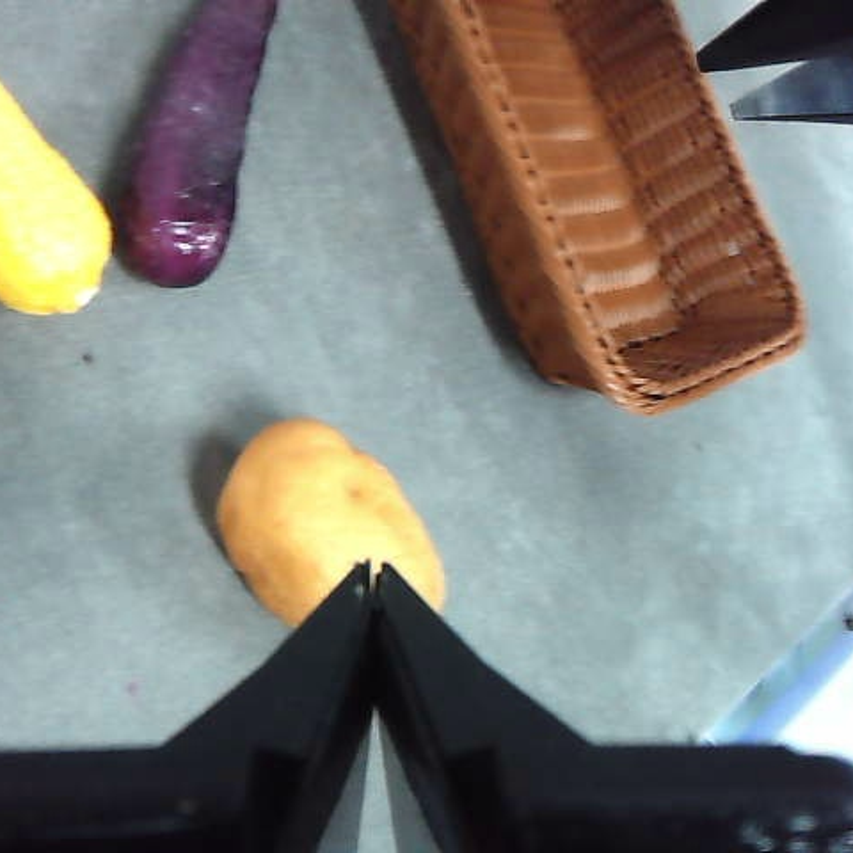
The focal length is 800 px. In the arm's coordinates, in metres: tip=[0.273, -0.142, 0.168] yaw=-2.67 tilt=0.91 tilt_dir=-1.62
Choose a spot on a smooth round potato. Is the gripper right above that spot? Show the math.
Smooth round potato: pixel (310, 507)
Going straight down, the gripper lands at: (108, 676)
Error right in the picture: about 0.042 m
Error up in the picture: about 0.049 m
Picture right, in the arm's axes = (cos(yaw), sin(yaw)) = (cos(-2.67), sin(-2.67)) = (-0.891, -0.454)
Picture up, in the arm's axes = (-sin(yaw), cos(yaw)) = (0.454, -0.891)
Move = error right * picture right + error up * picture up = 0.042 * (-0.891, -0.454) + 0.049 * (0.454, -0.891) = (-0.015, -0.063) m
Goal = tip + move = (0.273, -0.142) + (-0.015, -0.063) = (0.258, -0.205) m
Distance to move = sqrt((-0.015)^2 + (-0.063)^2) = 0.065 m
Lined up (within 0.02 m)? 0.065 >= 0.02, so no
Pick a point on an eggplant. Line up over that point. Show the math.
Eggplant: pixel (178, 196)
Going straight down, the gripper lands at: (108, 676)
Error right in the picture: about -0.008 m, after correcting for the viewing angle (in raw pixels, the point is right of the landing spot)
Error up in the picture: about 0.154 m
Picture right, in the arm's axes = (cos(yaw), sin(yaw)) = (cos(-2.67), sin(-2.67)) = (-0.891, -0.454)
Picture up, in the arm's axes = (-sin(yaw), cos(yaw)) = (0.454, -0.891)
Move = error right * picture right + error up * picture up = -0.008 * (-0.891, -0.454) + 0.154 * (0.454, -0.891) = (0.077, -0.134) m
Goal = tip + move = (0.273, -0.142) + (0.077, -0.134) = (0.350, -0.276) m
Distance to move = sqrt(0.077^2 + (-0.134)^2) = 0.155 m
Already lined up (within 0.02 m)? 0.155 >= 0.02, so no
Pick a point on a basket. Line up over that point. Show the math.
Basket: pixel (649, 288)
Going straight down, the gripper lands at: (108, 676)
Error right in the picture: about 0.286 m
Error up in the picture: about 0.235 m
Picture right, in the arm's axes = (cos(yaw), sin(yaw)) = (cos(-2.67), sin(-2.67)) = (-0.891, -0.454)
Picture up, in the arm's axes = (-sin(yaw), cos(yaw)) = (0.454, -0.891)
Move = error right * picture right + error up * picture up = 0.286 * (-0.891, -0.454) + 0.235 * (0.454, -0.891) = (-0.148, -0.339) m
Goal = tip + move = (0.273, -0.142) + (-0.148, -0.339) = (0.125, -0.481) m
Distance to move = sqrt((-0.148)^2 + (-0.339)^2) = 0.370 m
Already lined up (within 0.02 m)? 0.370 >= 0.02, so no
